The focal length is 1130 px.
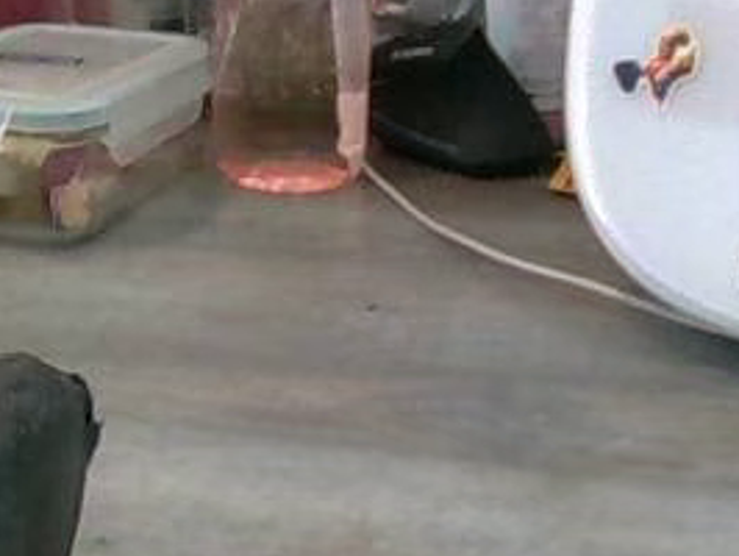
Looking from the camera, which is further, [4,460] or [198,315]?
[198,315]

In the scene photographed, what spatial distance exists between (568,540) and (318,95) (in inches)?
12.20

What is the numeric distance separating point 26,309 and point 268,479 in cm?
14.4

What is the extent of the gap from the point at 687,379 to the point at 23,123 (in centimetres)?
26.3

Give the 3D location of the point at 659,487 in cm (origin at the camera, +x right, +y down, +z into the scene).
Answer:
(8.1, 5.9, 31.0)

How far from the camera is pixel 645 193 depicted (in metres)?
0.377

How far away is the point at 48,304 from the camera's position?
407 mm

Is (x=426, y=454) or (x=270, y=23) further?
(x=270, y=23)

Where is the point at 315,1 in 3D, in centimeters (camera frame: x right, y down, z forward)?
(-2.6, -12.8, 52.9)

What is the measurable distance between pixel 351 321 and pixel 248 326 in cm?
3.7

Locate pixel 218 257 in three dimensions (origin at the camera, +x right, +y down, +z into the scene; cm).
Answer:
(-6.2, -0.8, 45.5)

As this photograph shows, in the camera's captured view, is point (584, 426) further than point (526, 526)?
Yes

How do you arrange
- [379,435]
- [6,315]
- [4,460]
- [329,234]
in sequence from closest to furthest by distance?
[4,460]
[379,435]
[6,315]
[329,234]

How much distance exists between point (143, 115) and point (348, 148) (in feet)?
0.375

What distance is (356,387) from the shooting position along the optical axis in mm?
357

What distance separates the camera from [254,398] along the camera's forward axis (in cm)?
34.8

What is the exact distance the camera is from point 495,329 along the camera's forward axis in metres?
0.403

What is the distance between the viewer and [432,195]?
53.6cm

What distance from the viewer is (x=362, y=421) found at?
33.8 cm

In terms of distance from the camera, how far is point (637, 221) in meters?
0.375

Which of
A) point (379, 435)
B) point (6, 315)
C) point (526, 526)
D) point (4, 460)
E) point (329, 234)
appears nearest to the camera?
point (4, 460)

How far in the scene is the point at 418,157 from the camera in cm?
57.4

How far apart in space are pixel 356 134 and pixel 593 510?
0.293m
